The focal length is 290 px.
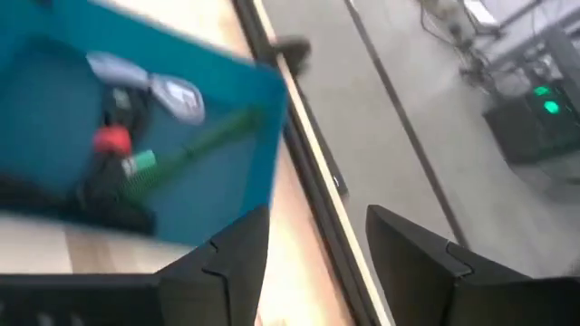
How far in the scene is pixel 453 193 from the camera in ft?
5.83

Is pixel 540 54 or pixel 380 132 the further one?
pixel 540 54

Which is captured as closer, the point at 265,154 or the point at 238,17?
the point at 265,154

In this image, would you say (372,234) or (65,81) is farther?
(65,81)

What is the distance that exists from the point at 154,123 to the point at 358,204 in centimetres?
124.6

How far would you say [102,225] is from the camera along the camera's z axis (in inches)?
9.20

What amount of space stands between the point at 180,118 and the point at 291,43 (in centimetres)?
16.3

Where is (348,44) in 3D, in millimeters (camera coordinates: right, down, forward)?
(351, -737, 1802)

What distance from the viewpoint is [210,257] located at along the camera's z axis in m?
0.07

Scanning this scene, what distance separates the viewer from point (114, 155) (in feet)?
0.80

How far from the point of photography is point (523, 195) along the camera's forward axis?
2.12 metres

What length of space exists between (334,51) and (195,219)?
164.9 cm

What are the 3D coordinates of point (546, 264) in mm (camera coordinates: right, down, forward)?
(1708, 673, 1955)

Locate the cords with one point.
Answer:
(114, 181)

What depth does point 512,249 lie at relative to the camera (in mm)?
1855

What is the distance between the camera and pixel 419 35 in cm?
221.7

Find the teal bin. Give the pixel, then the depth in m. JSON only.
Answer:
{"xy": [198, 119], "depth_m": 0.317}

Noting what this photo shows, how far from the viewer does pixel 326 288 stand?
1.040 feet

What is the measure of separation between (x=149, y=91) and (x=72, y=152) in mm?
91
